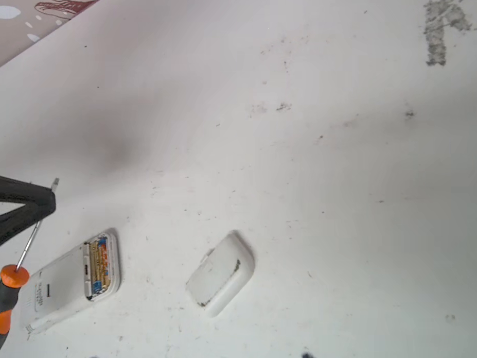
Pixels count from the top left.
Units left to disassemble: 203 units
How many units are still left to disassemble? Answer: There are 203 units left to disassemble.
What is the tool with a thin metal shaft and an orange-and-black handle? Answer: A screwdriver
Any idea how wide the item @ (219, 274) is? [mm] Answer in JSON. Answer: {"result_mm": 33}
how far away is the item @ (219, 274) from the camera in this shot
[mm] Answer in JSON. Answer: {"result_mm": 241}
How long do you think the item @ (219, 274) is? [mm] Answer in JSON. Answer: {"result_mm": 51}
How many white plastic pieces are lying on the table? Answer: There are two white plastic pieces on the table.
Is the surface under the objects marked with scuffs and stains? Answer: Yes, it is.
